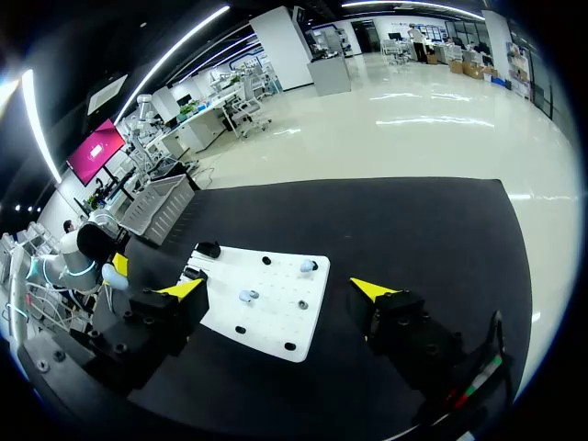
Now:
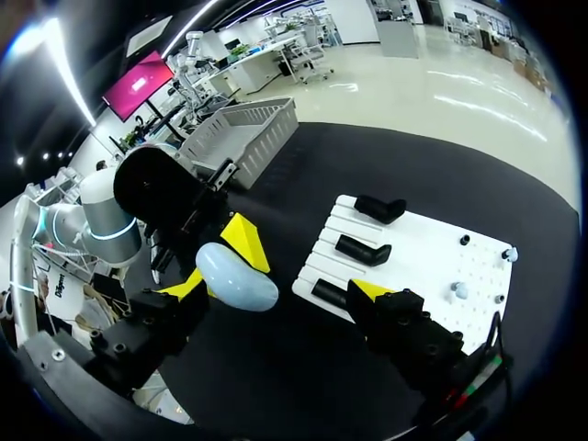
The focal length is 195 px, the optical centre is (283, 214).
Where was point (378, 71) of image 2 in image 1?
[311, 113]
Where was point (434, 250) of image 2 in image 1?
[241, 270]
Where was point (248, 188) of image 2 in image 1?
[160, 245]
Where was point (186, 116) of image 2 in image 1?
[140, 179]
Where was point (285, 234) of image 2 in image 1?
[171, 271]
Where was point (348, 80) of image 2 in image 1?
[284, 128]
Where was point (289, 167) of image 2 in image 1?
[181, 228]
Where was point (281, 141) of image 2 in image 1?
[180, 208]
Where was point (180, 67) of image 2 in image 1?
[133, 131]
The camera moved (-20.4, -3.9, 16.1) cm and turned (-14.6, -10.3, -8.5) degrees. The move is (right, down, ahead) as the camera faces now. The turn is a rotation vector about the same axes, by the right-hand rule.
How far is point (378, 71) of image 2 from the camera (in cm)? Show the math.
Match in image 1: (311, 113)
Lens distortion: too large to triangulate
Depth by eye ≈ 201.0 cm
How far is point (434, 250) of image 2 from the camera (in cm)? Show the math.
Match in image 1: (241, 270)
Lens distortion: too large to triangulate
Depth by eye ≈ 18.3 cm
